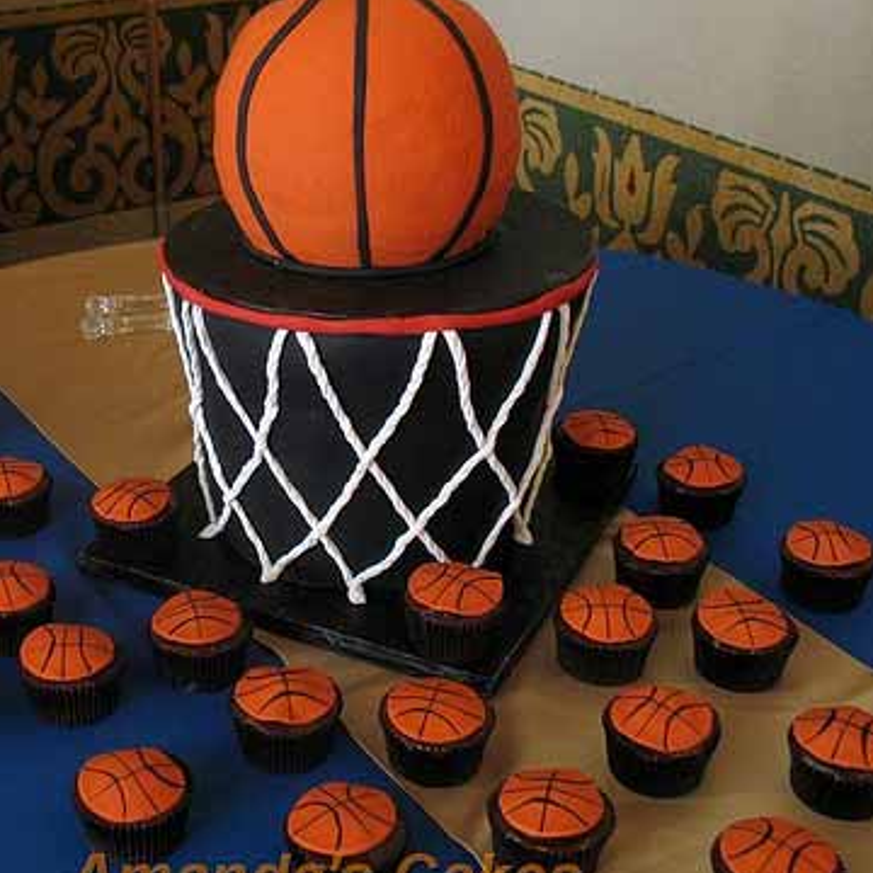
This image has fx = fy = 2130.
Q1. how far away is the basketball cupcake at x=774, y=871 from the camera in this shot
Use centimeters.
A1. Its depth is about 111.2 cm.

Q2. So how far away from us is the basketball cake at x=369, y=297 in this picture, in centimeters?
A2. It's about 129.5 cm away.

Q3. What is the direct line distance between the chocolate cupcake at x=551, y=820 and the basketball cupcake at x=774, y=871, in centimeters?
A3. Just about 12.0 cm.

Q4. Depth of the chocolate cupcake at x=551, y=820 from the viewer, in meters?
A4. About 1.146 m from the camera.

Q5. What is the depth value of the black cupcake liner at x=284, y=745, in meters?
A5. The camera is 1.216 m from the black cupcake liner at x=284, y=745.

